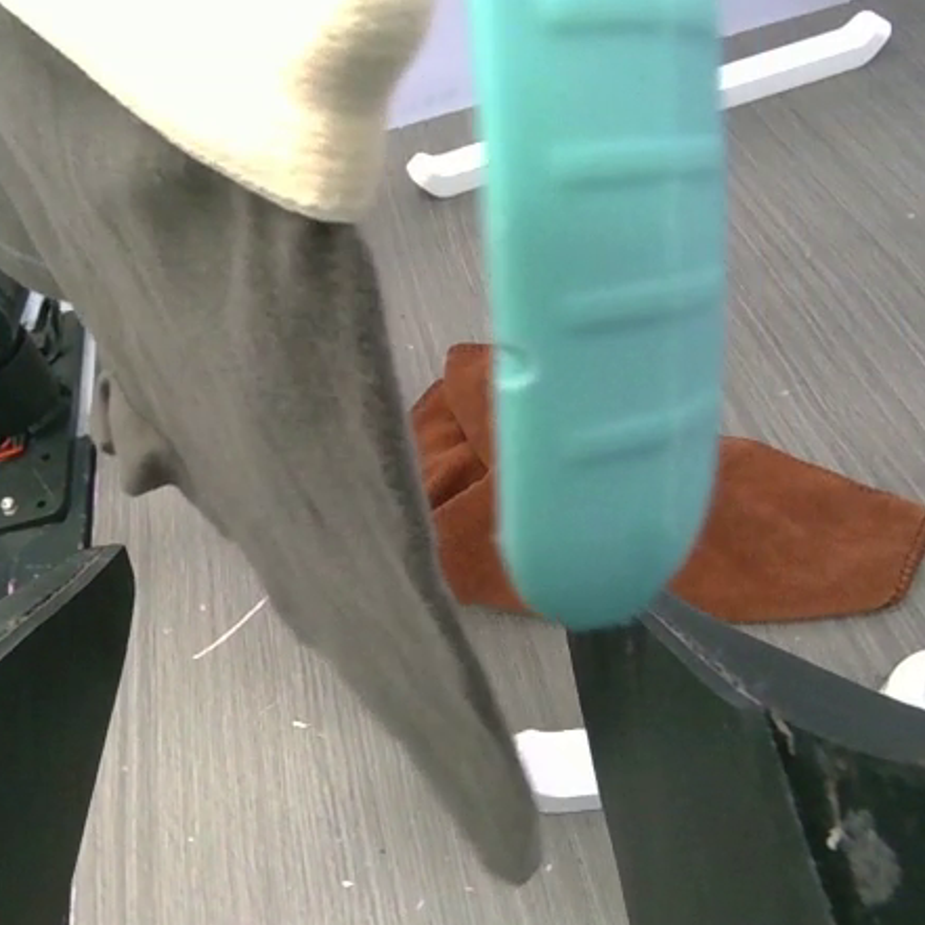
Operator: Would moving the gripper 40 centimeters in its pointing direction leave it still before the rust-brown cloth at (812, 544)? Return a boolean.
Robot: false
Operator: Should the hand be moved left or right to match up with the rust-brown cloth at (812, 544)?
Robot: Right!
